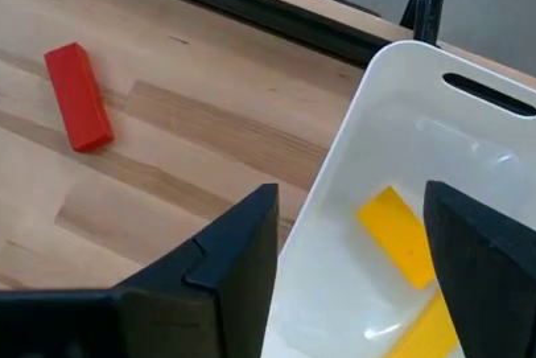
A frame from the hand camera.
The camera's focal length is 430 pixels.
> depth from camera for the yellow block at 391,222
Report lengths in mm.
Depth: 281 mm.
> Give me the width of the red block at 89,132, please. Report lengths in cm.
It measures about 2.8 cm.
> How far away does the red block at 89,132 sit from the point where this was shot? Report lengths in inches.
The red block at 89,132 sits about 11.6 in away.
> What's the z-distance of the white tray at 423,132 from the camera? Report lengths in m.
0.308 m or so.
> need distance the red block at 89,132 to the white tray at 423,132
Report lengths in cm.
About 23.5 cm apart.
